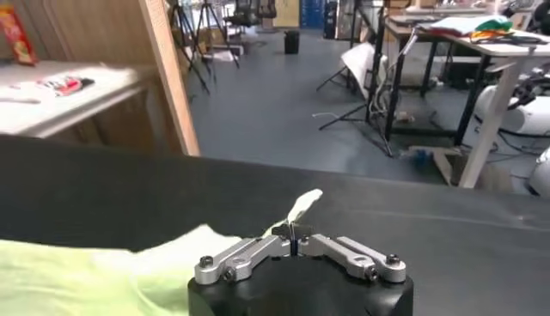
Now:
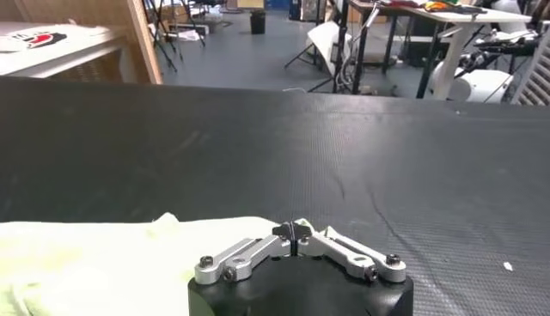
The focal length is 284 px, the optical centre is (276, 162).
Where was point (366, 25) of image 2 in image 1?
[403, 52]
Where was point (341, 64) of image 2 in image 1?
[375, 91]
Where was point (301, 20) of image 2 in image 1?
[335, 38]
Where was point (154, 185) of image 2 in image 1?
out of view
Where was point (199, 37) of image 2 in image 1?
[234, 58]
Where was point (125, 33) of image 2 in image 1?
[153, 73]
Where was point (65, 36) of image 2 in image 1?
[93, 81]
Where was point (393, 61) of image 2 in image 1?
[433, 83]
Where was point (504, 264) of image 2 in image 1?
out of view
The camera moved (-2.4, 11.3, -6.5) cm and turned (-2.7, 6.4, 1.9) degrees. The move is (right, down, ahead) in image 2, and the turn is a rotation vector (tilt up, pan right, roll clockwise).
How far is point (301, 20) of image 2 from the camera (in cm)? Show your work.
Match in image 1: (335, 38)
Lens distortion: small
Without the rotation = (335, 38) rotated by (2.7, -6.4, -1.9) degrees = (299, 22)
Shift in x = 299 - 301 = -2 px, too small to triangulate
Depth: about 568.6 cm
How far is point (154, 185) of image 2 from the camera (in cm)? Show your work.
Match in image 1: out of view, so can't triangulate
Depth: about 28.6 cm
